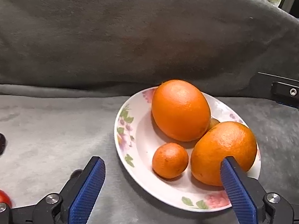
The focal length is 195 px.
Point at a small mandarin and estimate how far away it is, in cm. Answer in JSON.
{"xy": [170, 160], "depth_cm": 18.1}
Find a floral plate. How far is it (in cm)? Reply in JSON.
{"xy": [134, 147], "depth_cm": 20.1}
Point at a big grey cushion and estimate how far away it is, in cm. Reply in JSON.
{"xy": [103, 23], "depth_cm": 20.0}
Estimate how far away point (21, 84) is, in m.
0.232
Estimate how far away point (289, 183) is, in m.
0.228
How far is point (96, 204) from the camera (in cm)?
16.0
